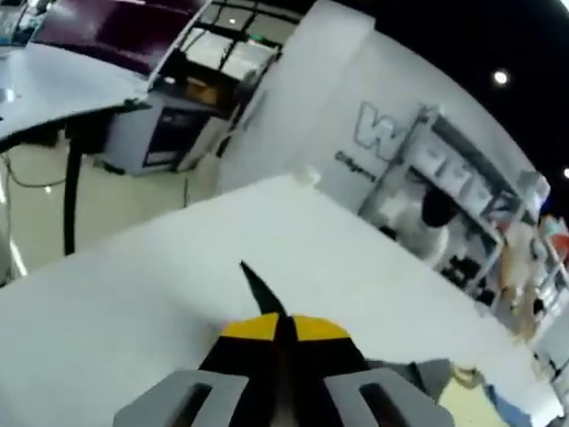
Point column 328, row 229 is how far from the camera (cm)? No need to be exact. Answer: ~64 centimeters.
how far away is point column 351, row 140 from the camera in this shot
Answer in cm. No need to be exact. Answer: ~253 centimeters.
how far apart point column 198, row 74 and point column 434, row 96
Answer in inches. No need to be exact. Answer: ~121 inches.
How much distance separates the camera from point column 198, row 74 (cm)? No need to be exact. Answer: ~267 centimeters.
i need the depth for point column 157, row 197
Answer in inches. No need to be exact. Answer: ~70 inches.
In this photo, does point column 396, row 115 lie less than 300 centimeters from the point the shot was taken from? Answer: Yes.
